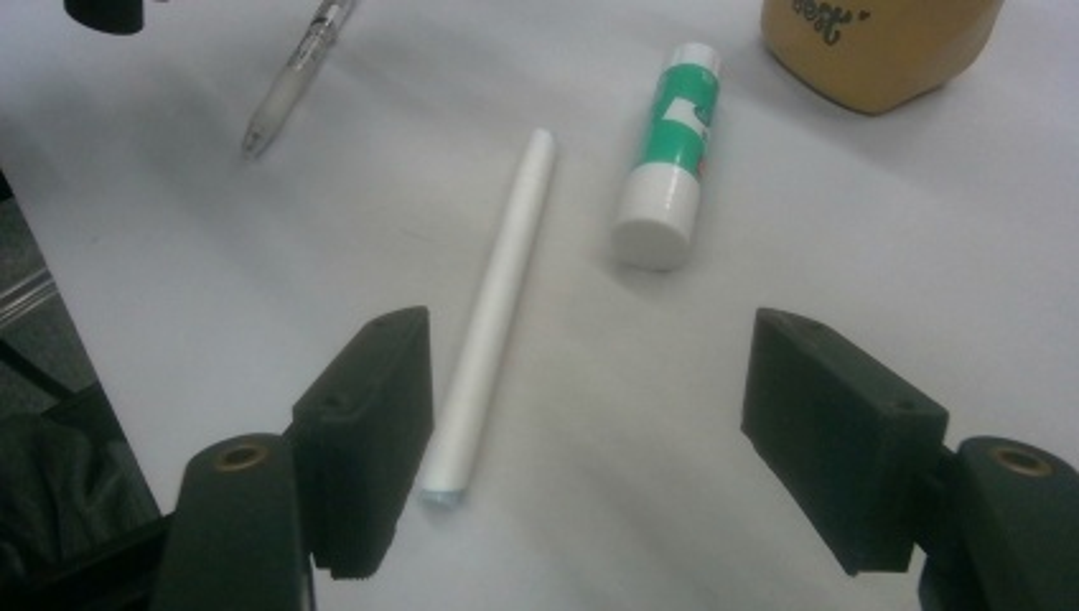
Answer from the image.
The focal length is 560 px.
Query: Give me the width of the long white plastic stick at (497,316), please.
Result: About 0.013 m across.
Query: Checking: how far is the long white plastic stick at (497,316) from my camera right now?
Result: 0.180 m or so.
